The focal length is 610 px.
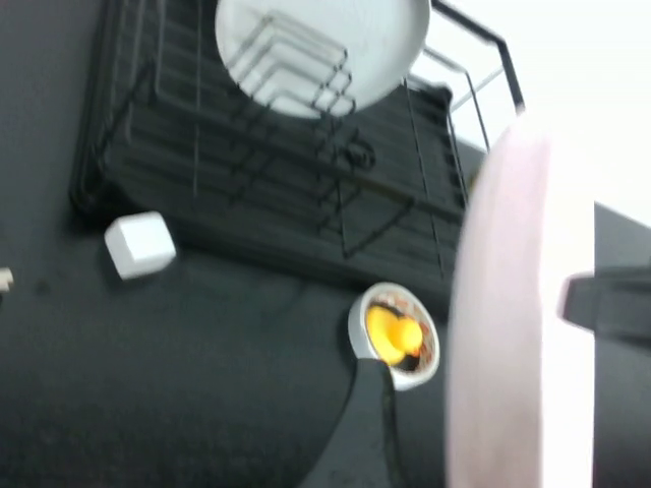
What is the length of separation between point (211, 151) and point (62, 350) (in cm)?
22.2

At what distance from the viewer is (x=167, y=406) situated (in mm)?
421

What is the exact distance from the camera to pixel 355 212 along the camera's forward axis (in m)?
0.615

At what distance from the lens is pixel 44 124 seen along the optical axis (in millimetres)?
477

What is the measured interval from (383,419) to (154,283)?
0.397 meters

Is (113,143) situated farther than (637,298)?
Yes

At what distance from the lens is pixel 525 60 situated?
0.742 m

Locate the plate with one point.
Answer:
[520, 305]

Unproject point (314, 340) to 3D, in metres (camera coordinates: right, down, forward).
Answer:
(-0.006, 0.075, 0.523)

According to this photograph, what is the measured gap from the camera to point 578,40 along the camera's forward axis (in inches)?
28.44

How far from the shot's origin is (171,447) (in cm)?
40.8

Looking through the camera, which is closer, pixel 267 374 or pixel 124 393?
pixel 124 393

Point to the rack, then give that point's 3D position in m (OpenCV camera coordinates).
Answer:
(253, 193), at (-0.061, -0.053, 0.549)

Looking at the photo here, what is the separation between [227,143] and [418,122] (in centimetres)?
29.8

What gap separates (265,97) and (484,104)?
1.093ft

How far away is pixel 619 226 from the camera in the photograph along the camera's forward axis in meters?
1.005

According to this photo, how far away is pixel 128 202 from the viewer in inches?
18.17

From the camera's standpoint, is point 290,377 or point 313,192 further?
point 313,192

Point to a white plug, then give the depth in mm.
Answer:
(141, 245), 441 mm

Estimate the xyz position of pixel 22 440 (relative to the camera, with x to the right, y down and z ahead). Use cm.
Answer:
(-17.4, 11.0, 36.0)
